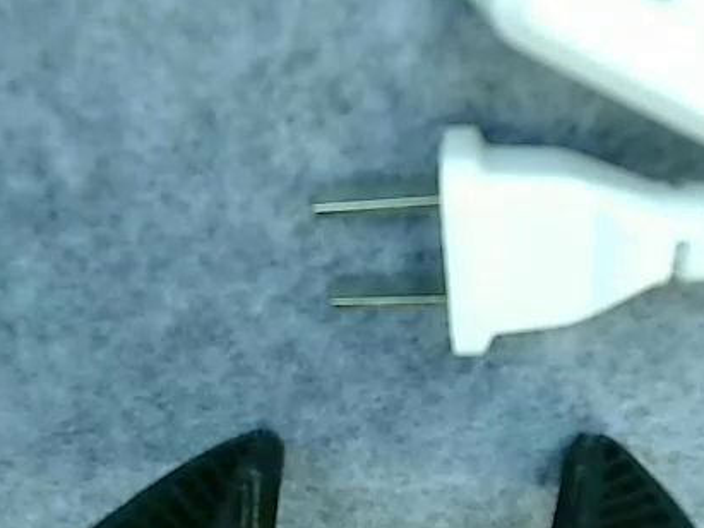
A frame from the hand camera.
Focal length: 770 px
Tell me how far into the scene the surface at (x=439, y=119) sits, measured from the camera. Measure in cm.
=> 9.6
Could you figure out which of the surface at (x=119, y=412) and the surface at (x=571, y=306) is farther away?
=> surface at (x=119, y=412)
How far is the surface at (x=89, y=74) from where the picture was taken in cm?
=> 9.2
ok so the surface at (x=453, y=227) and the surface at (x=31, y=460), which one is further away from the camera in this shot
=> surface at (x=31, y=460)
How far into the scene is the surface at (x=60, y=24), counting from the camera in cm?
=> 8.9
Measure the straight-line distance from the surface at (x=89, y=74) to the surface at (x=571, y=306). Measure in cm.
=> 6.3
how far apart the surface at (x=439, y=119) and the surface at (x=453, y=227)
Measure in cm.
=> 1.6
